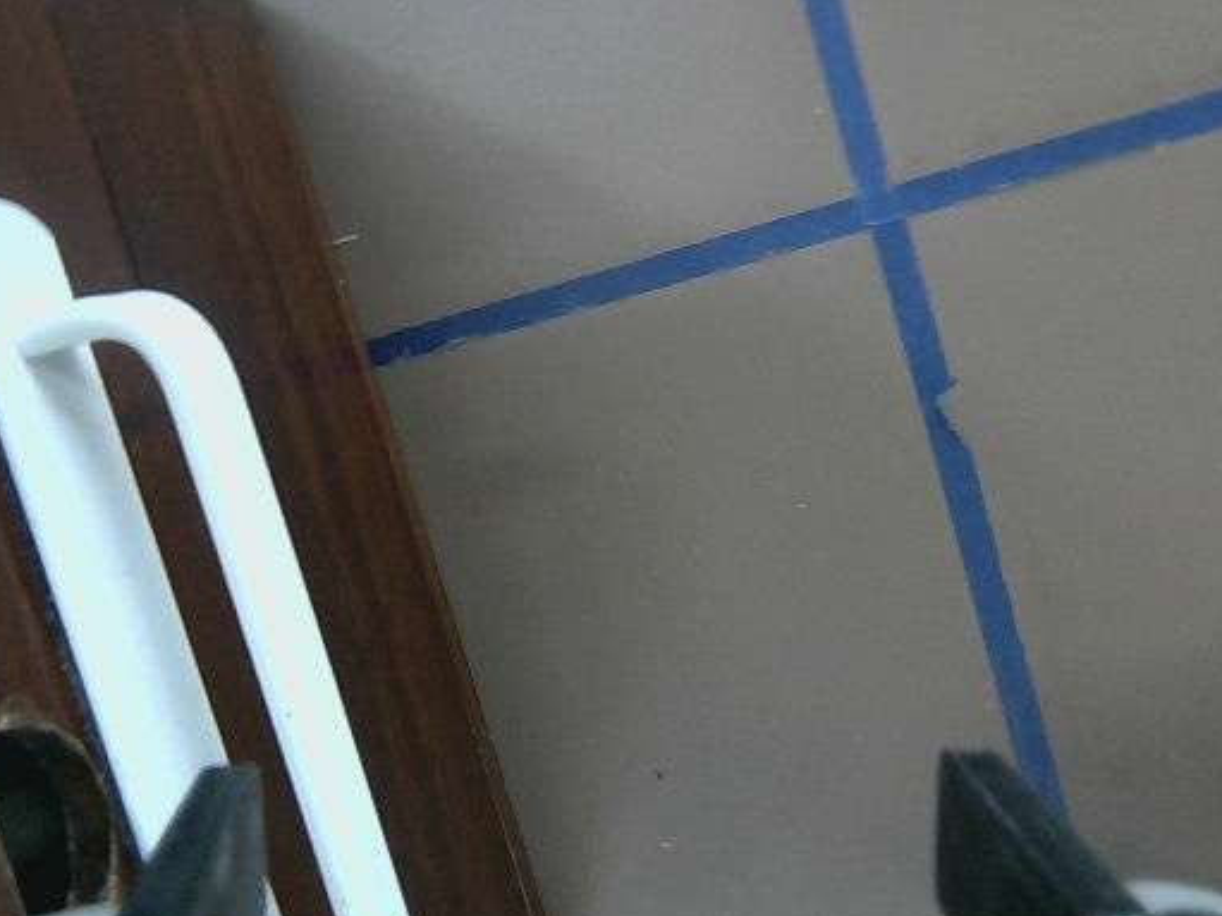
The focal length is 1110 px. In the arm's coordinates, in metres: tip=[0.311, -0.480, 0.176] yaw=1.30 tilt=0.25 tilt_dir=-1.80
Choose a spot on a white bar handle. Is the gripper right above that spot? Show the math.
White bar handle: pixel (29, 333)
Spot straight below the gripper: (699, 508)
Offset right in the picture ≈ -0.098 m
Offset up in the picture ≈ 0.064 m
Picture right, in the arm's axes = (cos(yaw), sin(yaw)) = (cos(1.30), sin(1.30)) = (0.267, 0.964)
Picture up, in the arm's axes = (-sin(yaw), cos(yaw)) = (-0.964, 0.267)
Move = offset right * picture right + offset up * picture up = -0.098 * (0.267, 0.964) + 0.064 * (-0.964, 0.267) = (-0.088, -0.077) m
New position = tip + move = (0.311, -0.480) + (-0.088, -0.077) = (0.223, -0.557) m
Length of the move = sqrt((-0.088)^2 + (-0.077)^2) = 0.117 m
Lined up (within 0.02 m)? 0.117 >= 0.02, so no
